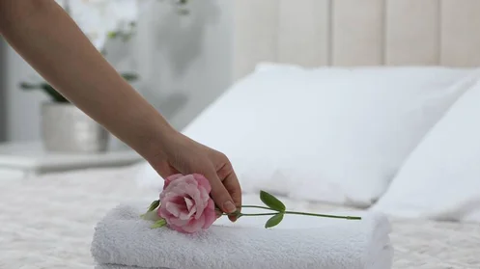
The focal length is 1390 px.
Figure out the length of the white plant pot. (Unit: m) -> approx. 0.18 m
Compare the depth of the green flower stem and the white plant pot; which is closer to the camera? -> the green flower stem
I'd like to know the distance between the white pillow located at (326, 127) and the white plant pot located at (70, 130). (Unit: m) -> approx. 1.19 m
